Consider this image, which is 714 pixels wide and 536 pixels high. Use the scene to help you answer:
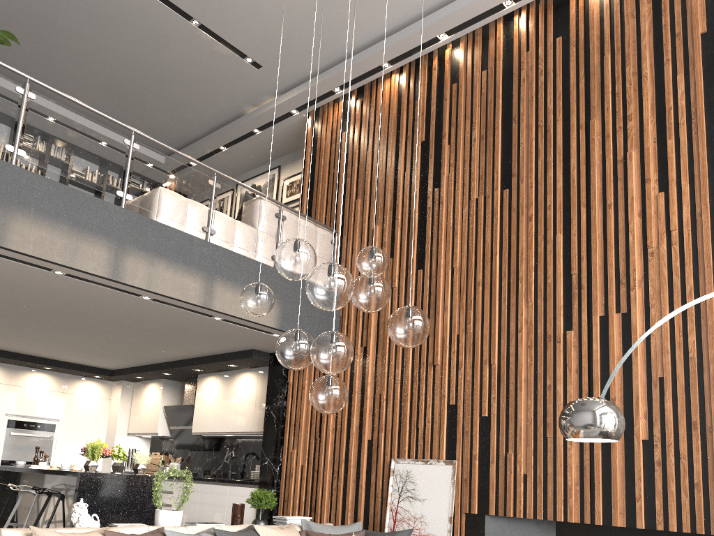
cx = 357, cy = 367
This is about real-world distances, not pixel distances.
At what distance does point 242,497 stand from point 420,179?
4.08 meters

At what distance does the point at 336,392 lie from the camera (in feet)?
11.8

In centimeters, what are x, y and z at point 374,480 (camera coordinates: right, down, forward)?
(17, 111, 602)

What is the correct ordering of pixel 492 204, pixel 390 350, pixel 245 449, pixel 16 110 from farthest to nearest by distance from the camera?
1. pixel 245 449
2. pixel 390 350
3. pixel 492 204
4. pixel 16 110

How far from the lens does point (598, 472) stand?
4.61m

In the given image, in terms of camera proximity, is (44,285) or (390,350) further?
(390,350)

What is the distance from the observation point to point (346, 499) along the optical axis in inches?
243

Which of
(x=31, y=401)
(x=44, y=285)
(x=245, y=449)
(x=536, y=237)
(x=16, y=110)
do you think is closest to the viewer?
(x=16, y=110)

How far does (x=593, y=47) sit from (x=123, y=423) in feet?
25.8

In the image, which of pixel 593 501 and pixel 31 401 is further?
pixel 31 401

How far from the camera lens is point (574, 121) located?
17.3ft

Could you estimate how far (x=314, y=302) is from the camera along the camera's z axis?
2.91 meters

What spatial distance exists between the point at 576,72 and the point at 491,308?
219 centimetres

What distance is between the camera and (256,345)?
6.81 metres

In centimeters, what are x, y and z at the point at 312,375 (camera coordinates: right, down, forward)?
(-50, 9, 686)

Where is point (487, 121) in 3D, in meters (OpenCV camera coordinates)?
(1.26, -2.37, 5.90)

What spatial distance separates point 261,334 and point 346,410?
46.7 inches

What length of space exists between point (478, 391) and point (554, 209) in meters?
1.70

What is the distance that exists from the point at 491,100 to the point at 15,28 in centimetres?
534

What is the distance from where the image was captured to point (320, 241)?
6692 mm

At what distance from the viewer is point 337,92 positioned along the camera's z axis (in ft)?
23.9

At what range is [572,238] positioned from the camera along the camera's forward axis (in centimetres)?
509

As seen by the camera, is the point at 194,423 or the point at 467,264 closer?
the point at 467,264
